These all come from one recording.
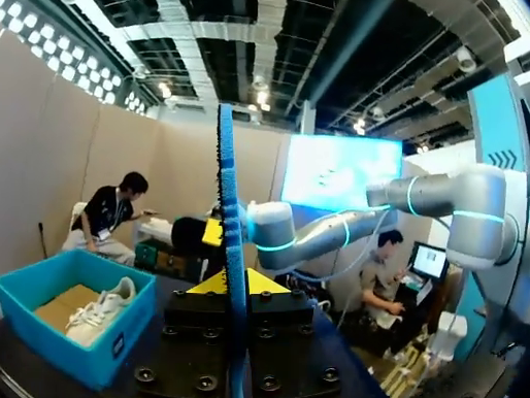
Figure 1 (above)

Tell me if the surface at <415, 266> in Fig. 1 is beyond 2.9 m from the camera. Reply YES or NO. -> NO.
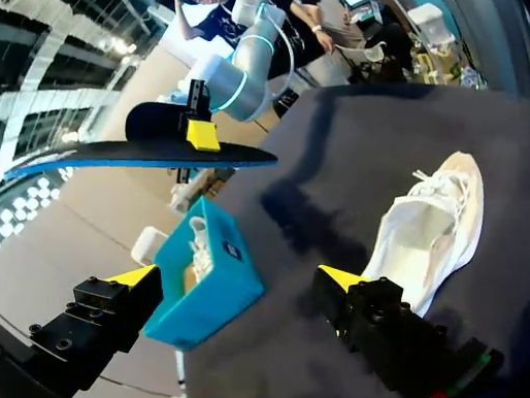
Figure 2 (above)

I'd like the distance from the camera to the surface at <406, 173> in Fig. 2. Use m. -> Its depth is about 0.35 m.
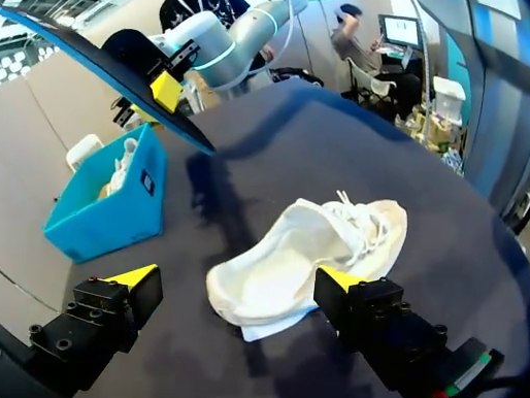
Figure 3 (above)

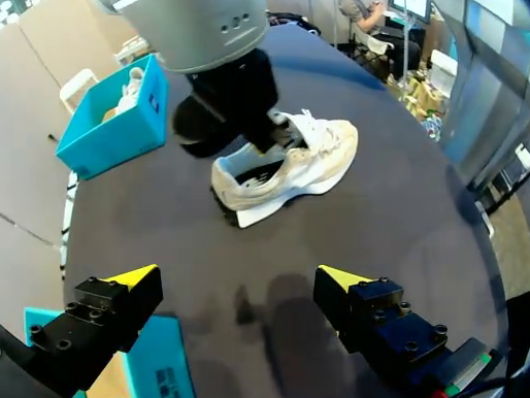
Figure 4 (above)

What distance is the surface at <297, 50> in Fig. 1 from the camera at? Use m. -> It's 4.29 m away.
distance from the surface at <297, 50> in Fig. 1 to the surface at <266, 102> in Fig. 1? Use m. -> About 2.27 m apart.
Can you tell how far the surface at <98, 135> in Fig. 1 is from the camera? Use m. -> Looks like 1.73 m.
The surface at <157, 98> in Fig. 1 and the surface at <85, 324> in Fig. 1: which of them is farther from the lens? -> The more distant is the surface at <157, 98> in Fig. 1.
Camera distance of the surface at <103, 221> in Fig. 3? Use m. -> About 0.36 m from the camera.
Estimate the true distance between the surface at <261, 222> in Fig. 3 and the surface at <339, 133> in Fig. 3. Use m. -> Roughly 0.32 m.
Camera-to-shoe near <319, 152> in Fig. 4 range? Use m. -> Approximately 0.33 m.
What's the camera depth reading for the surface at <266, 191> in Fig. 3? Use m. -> About 0.45 m from the camera.
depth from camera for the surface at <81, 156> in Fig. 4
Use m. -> I'd say 0.41 m.
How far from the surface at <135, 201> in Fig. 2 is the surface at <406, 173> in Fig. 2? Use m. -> approx 2.67 m
